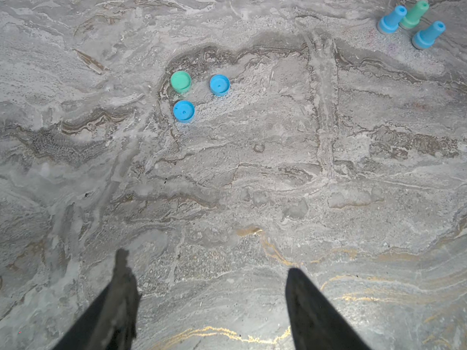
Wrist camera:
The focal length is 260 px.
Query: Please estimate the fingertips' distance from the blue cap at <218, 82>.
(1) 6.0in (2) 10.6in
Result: (2)
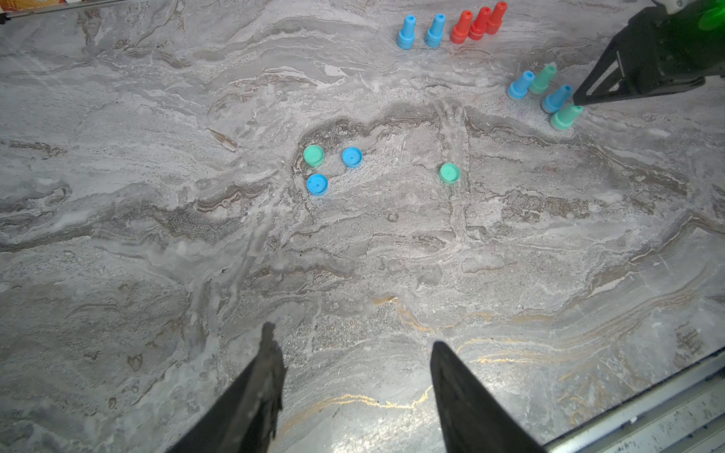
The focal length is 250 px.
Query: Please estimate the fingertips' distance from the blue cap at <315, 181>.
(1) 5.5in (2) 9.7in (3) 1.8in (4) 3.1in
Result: (2)
